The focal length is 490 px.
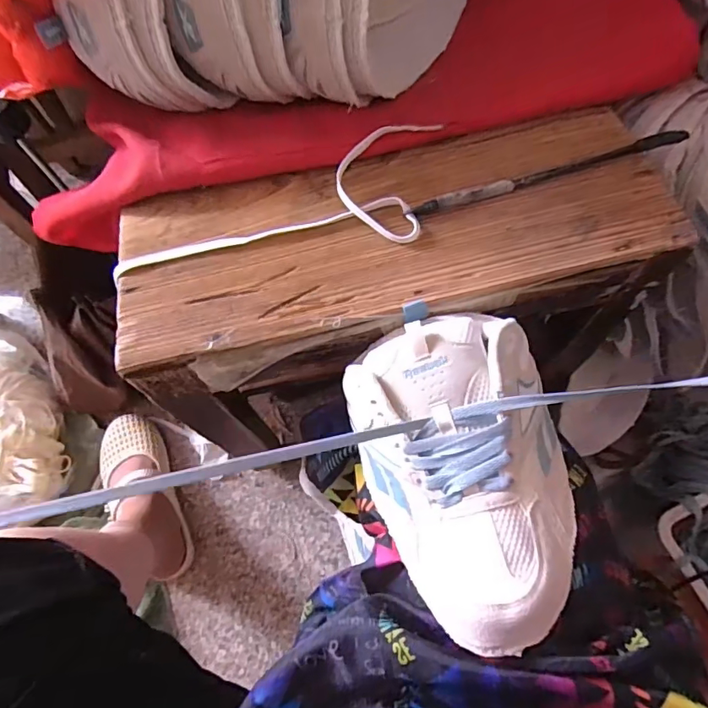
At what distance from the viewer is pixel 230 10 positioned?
1.074ft

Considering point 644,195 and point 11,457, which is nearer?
point 644,195

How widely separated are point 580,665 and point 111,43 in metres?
0.505

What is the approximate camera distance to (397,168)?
1.324 ft

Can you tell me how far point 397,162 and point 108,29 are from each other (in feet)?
0.747

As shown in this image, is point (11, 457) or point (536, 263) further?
point (11, 457)

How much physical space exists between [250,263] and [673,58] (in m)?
0.377

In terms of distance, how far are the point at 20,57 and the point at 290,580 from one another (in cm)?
66.8

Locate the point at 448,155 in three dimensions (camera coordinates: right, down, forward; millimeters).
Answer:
(78, -164, 408)

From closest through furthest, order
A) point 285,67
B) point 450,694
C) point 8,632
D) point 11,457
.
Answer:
point 8,632 → point 450,694 → point 285,67 → point 11,457

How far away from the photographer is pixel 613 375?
2.363 ft

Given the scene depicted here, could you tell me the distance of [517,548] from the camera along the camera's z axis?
0.292 m

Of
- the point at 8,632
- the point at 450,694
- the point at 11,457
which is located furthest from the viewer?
the point at 11,457

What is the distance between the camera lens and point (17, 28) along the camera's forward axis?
1.159ft

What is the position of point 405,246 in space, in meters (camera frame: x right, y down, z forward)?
(0.039, -0.080, 0.369)

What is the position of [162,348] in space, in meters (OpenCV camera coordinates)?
(-0.135, -0.004, 0.350)

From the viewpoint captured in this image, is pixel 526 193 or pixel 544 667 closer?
pixel 544 667

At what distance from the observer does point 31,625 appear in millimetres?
288

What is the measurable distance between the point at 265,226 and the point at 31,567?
0.915ft

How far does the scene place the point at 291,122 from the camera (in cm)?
40.9

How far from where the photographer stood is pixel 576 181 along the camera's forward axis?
389 millimetres

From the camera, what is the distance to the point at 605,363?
28.32 inches

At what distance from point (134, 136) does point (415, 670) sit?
43.1 centimetres
